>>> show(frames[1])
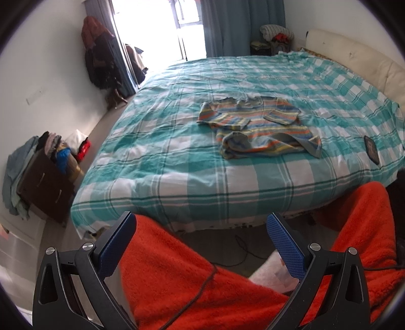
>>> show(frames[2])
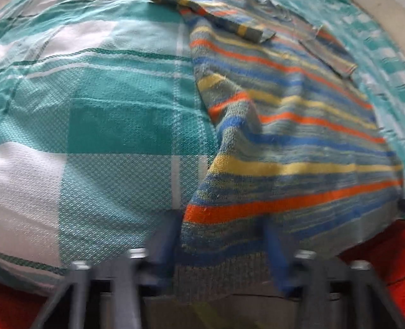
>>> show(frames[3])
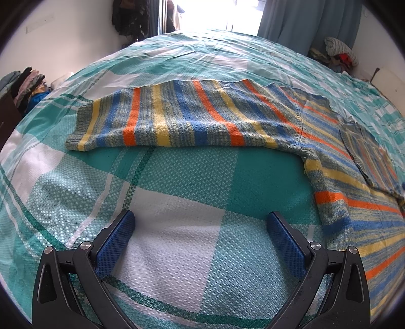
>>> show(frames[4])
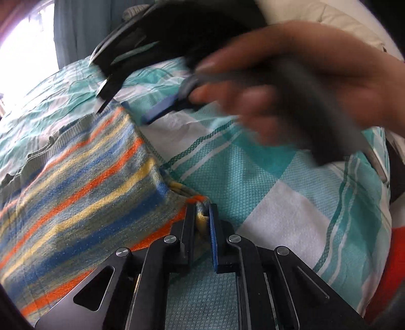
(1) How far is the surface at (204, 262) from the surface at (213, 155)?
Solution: Somewhere around 10.3 cm.
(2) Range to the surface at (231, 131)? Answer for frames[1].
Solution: That's 51.4 cm.
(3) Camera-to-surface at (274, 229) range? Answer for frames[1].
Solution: 9.7 cm or so.
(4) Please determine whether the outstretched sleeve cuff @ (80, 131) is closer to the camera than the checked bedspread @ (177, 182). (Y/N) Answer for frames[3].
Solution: N
